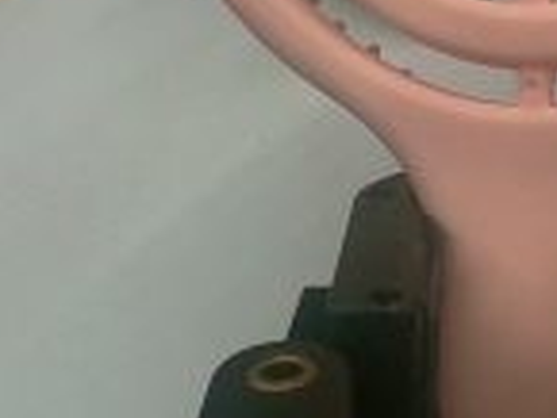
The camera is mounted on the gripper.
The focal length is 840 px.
Q: How far is the brush handle located at (532,193) from where the picture was taken?
A: 8.2 centimetres
B: 16.6 centimetres
A: A
Q: the depth at the spot at (489,416)?
A: 38.1 centimetres
B: 18.1 centimetres
C: 8.6 centimetres
D: 80.0 centimetres
A: C
Q: i need the depth for the spot at (213,178)
A: 25.6 centimetres
B: 13.5 centimetres
A: A
Q: what is distance of the spot at (236,32) to the camera
A: 13.4 centimetres
B: 29.2 centimetres
A: B
Q: depth of the spot at (220,220)
A: 17.0 centimetres
B: 24.5 centimetres
C: 35.4 centimetres
A: B
Q: what depth is the spot at (320,159) at
A: 24.2 centimetres
B: 34.9 centimetres
A: A
